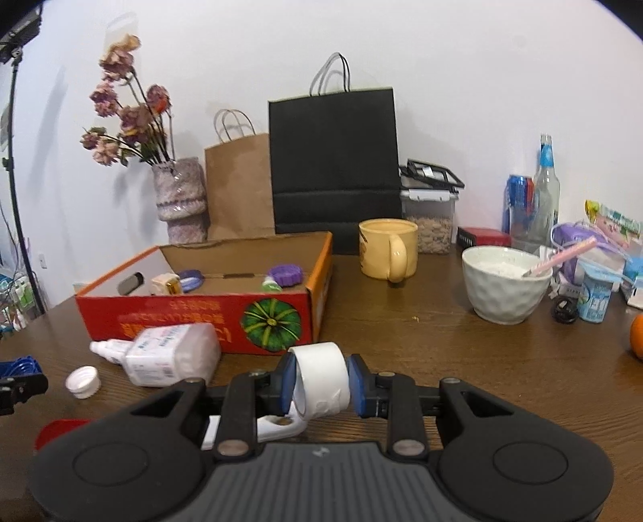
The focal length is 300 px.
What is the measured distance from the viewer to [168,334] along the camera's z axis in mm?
255

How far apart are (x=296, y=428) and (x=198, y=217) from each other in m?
0.64

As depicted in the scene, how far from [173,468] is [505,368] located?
0.922ft

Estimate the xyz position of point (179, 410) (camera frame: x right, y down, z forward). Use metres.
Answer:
(-0.038, 0.032, 0.068)

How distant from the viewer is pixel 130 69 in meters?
0.37

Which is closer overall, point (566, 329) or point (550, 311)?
point (566, 329)

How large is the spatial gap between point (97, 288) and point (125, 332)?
102 millimetres

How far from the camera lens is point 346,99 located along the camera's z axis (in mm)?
467

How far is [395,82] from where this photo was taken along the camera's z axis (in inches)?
20.30

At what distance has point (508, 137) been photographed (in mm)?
497

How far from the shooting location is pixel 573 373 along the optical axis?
0.21 meters

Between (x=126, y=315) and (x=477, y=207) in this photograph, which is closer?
(x=126, y=315)

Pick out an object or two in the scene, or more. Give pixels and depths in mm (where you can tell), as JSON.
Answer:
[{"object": "white bowl", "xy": [504, 285], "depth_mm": 269}, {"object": "yellow mug", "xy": [388, 249], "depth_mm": 425}, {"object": "orange", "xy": [637, 335]}, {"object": "white roll", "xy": [322, 372], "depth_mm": 130}]

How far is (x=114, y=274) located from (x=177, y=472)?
0.44 metres

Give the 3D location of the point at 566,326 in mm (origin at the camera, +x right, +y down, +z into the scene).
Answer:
(301, 45, 277)

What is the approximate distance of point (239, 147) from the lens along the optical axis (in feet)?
1.98

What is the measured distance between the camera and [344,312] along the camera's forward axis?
0.36m

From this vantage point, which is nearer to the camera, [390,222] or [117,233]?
[390,222]
